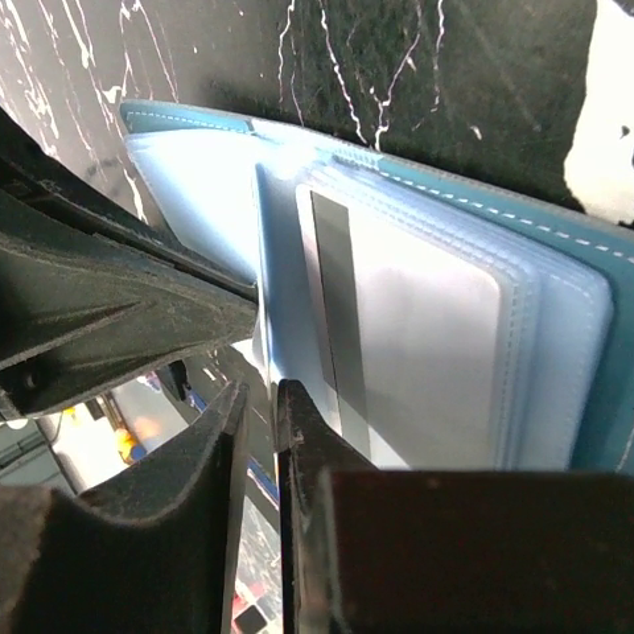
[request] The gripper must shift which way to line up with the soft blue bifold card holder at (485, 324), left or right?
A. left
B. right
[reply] B. right
